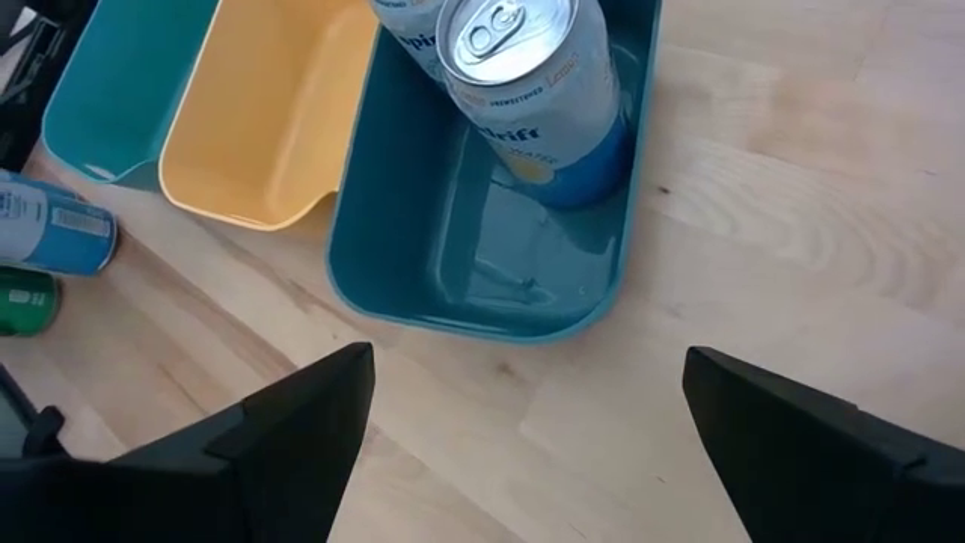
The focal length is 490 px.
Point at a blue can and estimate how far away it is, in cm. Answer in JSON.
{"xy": [58, 233], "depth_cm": 39.9}
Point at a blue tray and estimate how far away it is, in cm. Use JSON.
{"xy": [460, 261], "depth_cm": 29.8}
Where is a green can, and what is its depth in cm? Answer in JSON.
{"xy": [27, 287], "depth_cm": 43.8}
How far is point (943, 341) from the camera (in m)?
0.205
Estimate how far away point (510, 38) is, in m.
0.175
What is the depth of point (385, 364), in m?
0.309
